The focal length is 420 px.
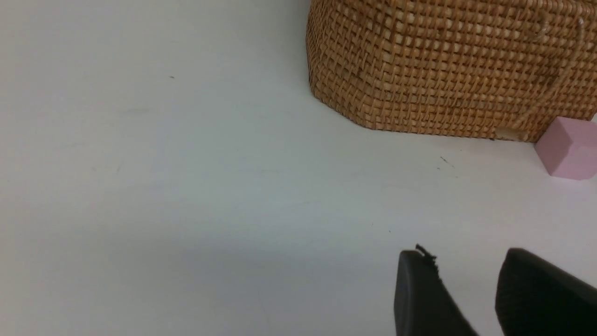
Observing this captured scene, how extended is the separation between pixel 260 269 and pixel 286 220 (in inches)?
1.49

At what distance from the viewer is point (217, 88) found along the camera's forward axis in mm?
336

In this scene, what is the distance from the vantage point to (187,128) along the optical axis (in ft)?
0.979

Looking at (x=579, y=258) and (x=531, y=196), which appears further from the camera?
(x=531, y=196)

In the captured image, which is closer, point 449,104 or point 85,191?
point 85,191

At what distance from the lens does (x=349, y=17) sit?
0.973 ft

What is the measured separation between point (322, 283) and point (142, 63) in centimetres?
23.3

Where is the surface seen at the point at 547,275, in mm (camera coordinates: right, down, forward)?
(57, 24, 98)

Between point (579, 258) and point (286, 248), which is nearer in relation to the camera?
point (286, 248)

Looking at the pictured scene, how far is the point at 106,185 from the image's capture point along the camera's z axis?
0.252 meters

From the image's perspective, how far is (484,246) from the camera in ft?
0.891

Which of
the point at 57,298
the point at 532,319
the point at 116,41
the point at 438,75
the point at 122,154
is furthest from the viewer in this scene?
the point at 116,41

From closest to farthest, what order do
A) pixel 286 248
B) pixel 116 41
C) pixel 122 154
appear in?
pixel 286 248, pixel 122 154, pixel 116 41

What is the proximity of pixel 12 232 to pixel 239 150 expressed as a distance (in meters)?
0.138

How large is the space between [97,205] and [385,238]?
171mm

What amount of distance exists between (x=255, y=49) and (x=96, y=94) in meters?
0.146

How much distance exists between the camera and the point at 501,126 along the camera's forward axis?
1.124 feet

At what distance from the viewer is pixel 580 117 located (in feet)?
1.124

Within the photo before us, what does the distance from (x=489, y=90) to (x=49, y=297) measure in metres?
0.308

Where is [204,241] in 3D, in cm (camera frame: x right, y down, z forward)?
(-5.4, 3.8, 23.7)

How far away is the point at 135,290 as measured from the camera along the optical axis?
0.210 meters

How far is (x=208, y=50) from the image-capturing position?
1.224 ft

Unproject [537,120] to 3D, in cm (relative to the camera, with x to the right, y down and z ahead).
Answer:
(19.0, -4.3, 34.0)
